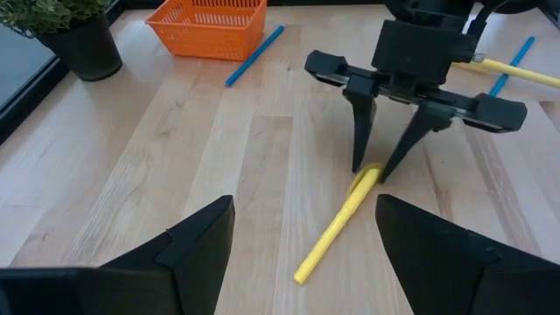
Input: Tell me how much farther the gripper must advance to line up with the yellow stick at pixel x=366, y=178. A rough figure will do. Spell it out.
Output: six inches
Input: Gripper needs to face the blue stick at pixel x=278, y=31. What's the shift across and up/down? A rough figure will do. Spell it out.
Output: one inch to the left, then four inches up
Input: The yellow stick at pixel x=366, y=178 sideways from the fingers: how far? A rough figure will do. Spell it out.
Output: three inches to the right
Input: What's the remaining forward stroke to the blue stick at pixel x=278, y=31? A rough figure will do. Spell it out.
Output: sixteen inches
